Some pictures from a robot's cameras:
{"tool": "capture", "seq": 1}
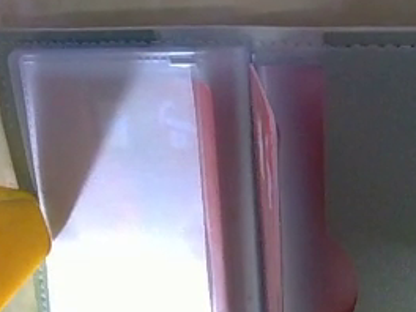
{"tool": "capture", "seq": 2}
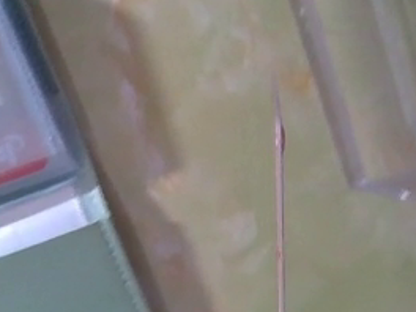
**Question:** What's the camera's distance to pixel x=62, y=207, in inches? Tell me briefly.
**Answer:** The depth of pixel x=62, y=207 is 8.2 inches.

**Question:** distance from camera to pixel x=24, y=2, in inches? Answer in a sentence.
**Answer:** Seen from the camera, pixel x=24, y=2 lies at a depth of 7.8 inches.

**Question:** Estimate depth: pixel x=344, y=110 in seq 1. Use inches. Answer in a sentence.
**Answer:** The camera's distance to pixel x=344, y=110 in seq 1 comes out to 4.6 inches.

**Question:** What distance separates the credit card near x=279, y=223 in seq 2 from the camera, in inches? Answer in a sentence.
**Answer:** The distance from the camera to the credit card near x=279, y=223 in seq 2 is 8.6 inches.

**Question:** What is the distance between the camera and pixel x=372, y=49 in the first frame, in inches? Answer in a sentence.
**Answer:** Pixel x=372, y=49 in the first frame is at a depth of 4.5 inches.

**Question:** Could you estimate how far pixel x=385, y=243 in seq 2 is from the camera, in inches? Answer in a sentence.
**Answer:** The distance from the camera to pixel x=385, y=243 in seq 2 is 8.8 inches.

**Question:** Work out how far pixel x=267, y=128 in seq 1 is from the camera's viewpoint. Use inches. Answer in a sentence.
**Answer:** The estimated depth of pixel x=267, y=128 in seq 1 from the camera is 4.9 inches.

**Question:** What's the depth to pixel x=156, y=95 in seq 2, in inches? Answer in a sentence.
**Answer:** The distance from the camera to pixel x=156, y=95 in seq 2 is 8.2 inches.

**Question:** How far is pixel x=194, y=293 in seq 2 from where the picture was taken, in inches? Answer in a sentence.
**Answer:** Pixel x=194, y=293 in seq 2 lies at roughly 8.8 inches from the camera.

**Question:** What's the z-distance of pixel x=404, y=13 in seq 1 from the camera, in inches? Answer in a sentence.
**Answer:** The image puts pixel x=404, y=13 in seq 1 at a depth of 4.3 inches.

